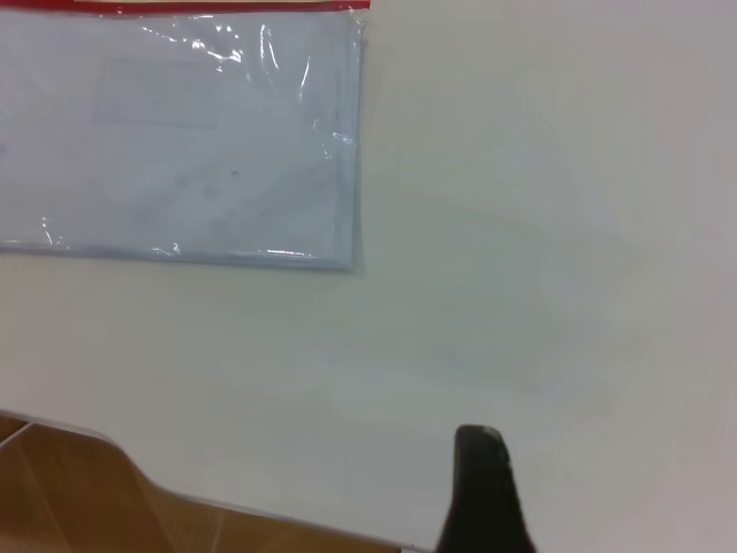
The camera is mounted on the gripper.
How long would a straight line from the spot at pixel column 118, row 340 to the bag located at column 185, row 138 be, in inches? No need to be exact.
About 6 inches.
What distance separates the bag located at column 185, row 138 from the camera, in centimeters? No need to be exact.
About 53 centimeters.
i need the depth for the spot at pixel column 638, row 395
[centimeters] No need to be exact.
About 49 centimeters.
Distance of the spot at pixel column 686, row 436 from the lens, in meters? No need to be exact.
About 0.48 meters.
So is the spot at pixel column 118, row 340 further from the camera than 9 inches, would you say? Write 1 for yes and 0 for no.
1
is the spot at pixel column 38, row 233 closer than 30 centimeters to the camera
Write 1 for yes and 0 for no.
0
